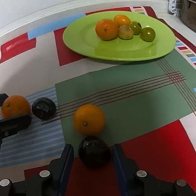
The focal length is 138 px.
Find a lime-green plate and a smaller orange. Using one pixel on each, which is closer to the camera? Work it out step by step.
Lime-green plate: pixel (81, 44), depth ≈ 21.7 cm
Smaller orange: pixel (88, 118), depth ≈ 12.0 cm
Depths: 12.0 < 21.7
Answer: smaller orange
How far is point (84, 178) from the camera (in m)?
0.12
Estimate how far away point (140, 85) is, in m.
0.17
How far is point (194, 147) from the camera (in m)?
0.12
